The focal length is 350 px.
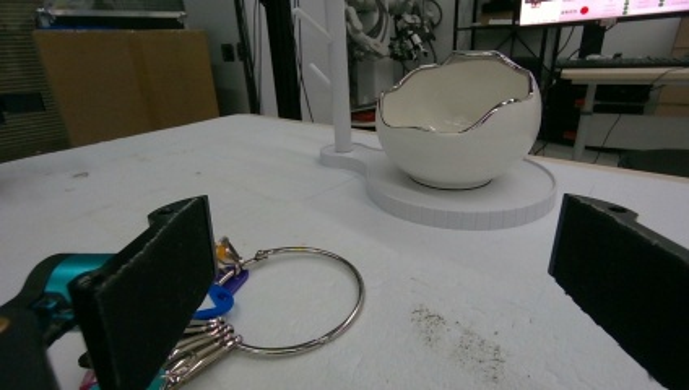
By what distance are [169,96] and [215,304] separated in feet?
6.376

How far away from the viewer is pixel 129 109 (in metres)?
1.769

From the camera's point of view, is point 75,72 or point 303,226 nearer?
point 303,226

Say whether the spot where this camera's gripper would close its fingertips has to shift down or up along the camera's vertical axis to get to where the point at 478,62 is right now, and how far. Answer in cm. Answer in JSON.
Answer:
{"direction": "up", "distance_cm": 12.5}

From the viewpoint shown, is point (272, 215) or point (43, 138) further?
point (43, 138)

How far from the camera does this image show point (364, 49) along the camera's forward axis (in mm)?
2754

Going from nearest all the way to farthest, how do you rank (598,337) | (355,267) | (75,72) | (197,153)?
(598,337) < (355,267) < (197,153) < (75,72)

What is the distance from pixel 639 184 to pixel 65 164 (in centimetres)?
68.0

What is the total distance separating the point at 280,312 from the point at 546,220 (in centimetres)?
20.9

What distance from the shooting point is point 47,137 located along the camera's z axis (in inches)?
97.76

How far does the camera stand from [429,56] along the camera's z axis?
3.001 metres

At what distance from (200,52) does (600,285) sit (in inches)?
82.73

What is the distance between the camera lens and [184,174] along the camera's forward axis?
0.415m

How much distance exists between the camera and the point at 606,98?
63.21 inches

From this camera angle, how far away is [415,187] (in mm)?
306

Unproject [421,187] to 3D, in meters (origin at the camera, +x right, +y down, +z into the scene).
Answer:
(0.068, -0.007, 0.306)

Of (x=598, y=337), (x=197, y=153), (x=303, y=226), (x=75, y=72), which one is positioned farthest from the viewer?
(x=75, y=72)

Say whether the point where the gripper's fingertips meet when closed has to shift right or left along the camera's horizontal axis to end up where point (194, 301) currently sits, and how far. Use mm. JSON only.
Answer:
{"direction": "left", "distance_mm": 43}

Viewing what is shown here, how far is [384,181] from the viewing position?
1.055 ft

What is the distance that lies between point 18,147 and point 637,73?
3492mm

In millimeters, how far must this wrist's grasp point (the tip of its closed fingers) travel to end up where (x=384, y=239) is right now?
146

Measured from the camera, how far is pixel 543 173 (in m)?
0.321

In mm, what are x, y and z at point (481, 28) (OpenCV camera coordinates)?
(985, -1190, 2490)

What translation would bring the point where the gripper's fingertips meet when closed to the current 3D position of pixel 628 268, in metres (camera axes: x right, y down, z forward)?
(0.048, 0.006, -0.043)

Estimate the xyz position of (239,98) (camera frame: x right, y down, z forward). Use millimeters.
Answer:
(-583, -550, 1984)

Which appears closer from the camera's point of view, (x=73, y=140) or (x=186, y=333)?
(x=186, y=333)

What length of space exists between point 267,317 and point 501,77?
0.879 feet
